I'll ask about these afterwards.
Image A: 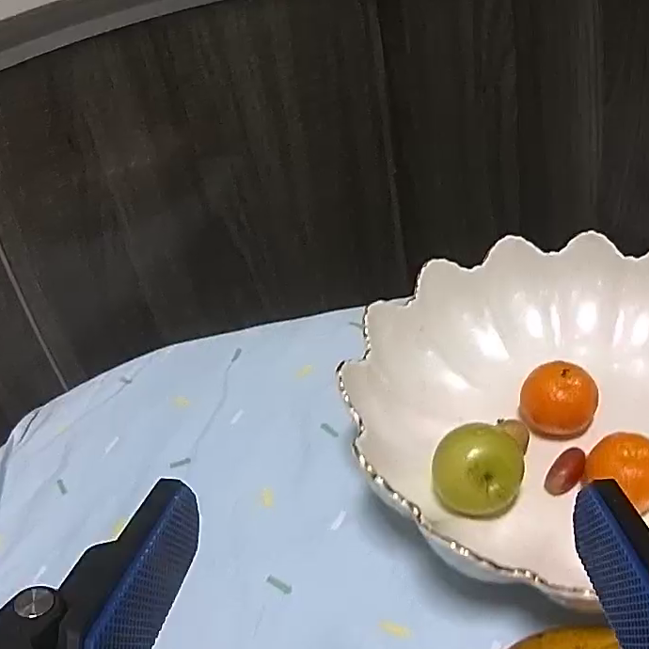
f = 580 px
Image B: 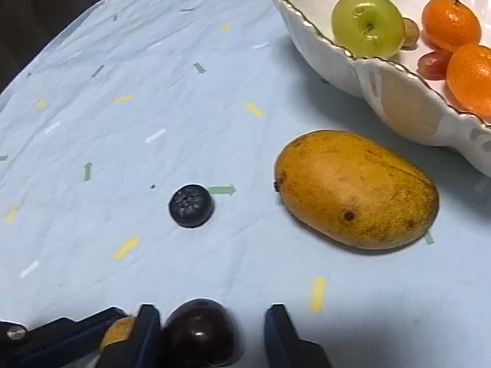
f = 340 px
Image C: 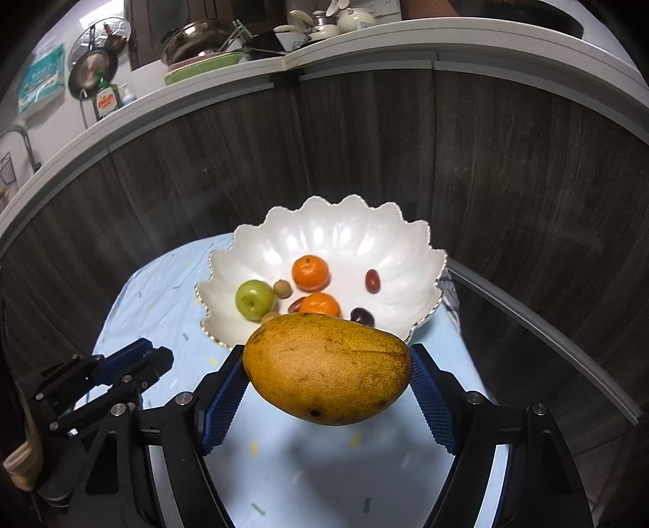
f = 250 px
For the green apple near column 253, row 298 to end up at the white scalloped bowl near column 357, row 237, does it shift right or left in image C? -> right
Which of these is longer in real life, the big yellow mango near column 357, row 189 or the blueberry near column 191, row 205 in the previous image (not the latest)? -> big yellow mango
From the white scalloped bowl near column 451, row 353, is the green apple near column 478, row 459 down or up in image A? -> down
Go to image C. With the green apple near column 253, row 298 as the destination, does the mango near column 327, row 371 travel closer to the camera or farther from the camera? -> farther
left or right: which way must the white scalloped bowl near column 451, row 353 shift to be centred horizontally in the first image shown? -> left
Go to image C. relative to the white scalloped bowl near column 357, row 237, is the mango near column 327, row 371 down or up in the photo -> down
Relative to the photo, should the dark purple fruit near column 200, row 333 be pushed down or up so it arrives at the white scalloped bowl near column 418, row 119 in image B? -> up
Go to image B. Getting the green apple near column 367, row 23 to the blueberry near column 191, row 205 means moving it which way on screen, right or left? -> left
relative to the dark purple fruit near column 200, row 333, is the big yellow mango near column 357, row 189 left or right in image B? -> right
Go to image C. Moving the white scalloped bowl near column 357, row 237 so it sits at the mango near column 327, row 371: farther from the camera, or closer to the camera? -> closer
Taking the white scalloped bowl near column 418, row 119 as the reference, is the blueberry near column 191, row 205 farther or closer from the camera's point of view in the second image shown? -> farther
